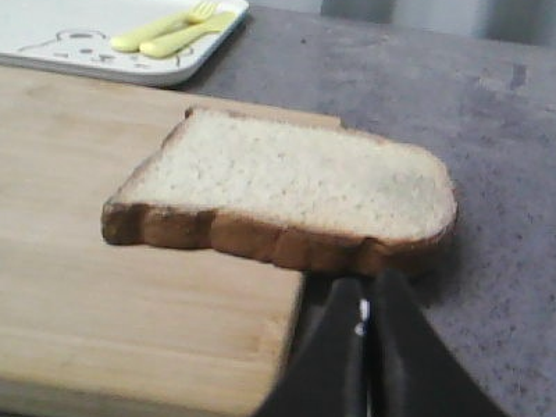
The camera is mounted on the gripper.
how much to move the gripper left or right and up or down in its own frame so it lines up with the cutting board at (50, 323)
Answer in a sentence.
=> It's 0.104 m to the left and 0.062 m down in the gripper's frame.
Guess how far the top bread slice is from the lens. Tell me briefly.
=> Somewhere near 0.289 m.
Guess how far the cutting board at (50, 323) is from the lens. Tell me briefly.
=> Somewhere near 0.223 m.
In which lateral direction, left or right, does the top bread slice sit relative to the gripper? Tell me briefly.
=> Confirmed: left.
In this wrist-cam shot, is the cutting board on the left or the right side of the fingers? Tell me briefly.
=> Left for the cutting board.
